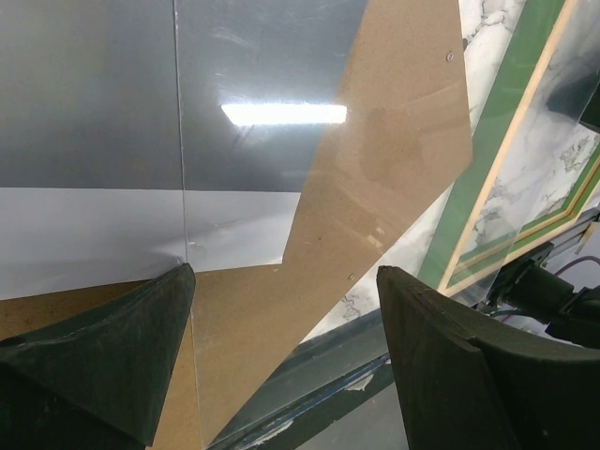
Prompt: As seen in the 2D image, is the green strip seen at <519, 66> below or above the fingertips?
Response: above

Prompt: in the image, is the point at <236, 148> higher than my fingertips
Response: yep

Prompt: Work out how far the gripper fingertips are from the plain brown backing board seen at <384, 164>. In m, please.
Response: around 0.086 metres

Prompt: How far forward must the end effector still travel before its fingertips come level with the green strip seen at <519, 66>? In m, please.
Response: around 0.129 metres

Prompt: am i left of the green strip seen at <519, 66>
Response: yep

